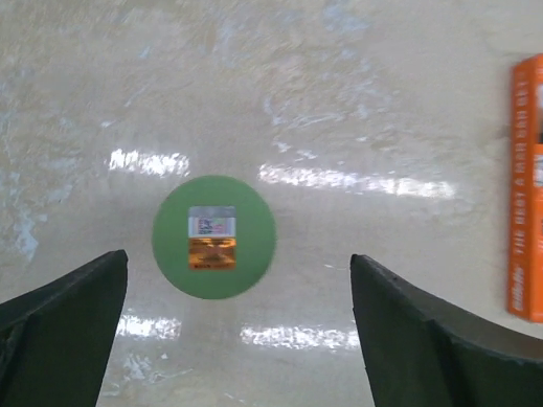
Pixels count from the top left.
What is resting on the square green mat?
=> The green piece is round, not square; a small silver and orange-brown item is on it.
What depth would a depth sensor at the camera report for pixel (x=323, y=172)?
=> Roughly 27.3 centimetres
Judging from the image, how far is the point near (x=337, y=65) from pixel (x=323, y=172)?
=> Roughly 7.3 centimetres
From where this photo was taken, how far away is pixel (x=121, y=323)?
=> Roughly 25.8 centimetres
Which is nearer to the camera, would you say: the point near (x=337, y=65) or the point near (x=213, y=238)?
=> The point near (x=213, y=238)
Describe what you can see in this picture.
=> A flat green disc lies on a shiny, mottled beige-grey surface, with a small silver and orange-brown item at its centre. Part of an orange box or package shows at the right edge. Two dark gripper fingers reach in from the lower corners, and bright light reflects off the surface.
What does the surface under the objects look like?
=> It is a shiny, mottled beige-grey surface with pale scuffs and bright reflections of lights.
